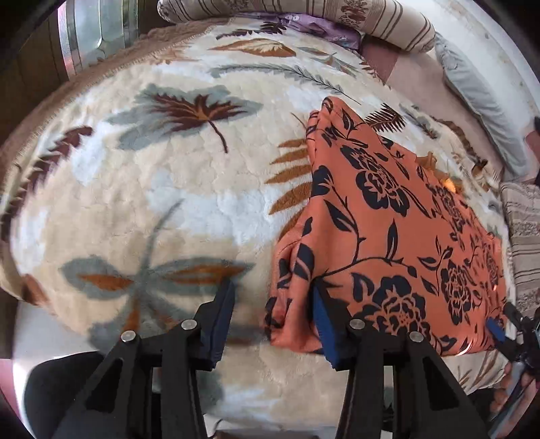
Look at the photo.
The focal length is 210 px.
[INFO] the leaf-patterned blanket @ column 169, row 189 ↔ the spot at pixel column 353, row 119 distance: 7.8 inches
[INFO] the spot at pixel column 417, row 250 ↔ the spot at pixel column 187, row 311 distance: 7.3 inches
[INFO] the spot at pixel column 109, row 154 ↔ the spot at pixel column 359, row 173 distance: 8.4 inches
